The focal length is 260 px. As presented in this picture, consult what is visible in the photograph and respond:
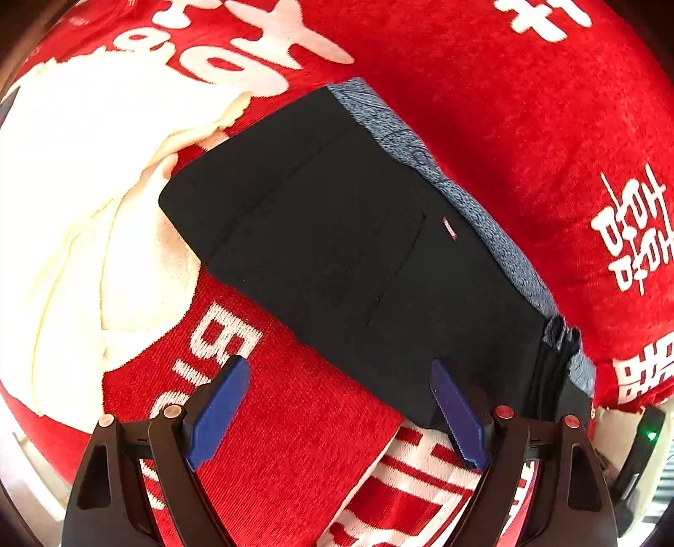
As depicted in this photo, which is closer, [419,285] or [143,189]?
[143,189]

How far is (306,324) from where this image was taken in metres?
0.146

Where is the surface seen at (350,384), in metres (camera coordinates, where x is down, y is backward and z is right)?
(0.064, -0.161, 0.008)

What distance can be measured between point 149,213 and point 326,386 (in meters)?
0.150

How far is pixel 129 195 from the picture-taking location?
0.365ft

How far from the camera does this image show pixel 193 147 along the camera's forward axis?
0.144m

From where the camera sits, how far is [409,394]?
0.166m

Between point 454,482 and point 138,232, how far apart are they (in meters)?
0.325

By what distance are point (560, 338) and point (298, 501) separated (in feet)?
1.069

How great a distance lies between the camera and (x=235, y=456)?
122mm

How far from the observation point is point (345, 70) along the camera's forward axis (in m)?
0.192

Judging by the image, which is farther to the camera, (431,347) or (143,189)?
(431,347)

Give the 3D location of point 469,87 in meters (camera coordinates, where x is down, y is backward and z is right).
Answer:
(-0.171, -0.154, 0.113)

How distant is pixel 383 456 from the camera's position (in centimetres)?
17.3

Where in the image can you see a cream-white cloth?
[76, 211]

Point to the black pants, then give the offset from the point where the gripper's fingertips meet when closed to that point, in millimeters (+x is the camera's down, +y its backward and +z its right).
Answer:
[346, 252], offset (-56, -31, 5)

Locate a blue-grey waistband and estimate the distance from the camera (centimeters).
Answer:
[476,219], 20.4 centimeters

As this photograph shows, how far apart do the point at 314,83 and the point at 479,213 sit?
203 millimetres

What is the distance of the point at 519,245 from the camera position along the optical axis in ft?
0.839
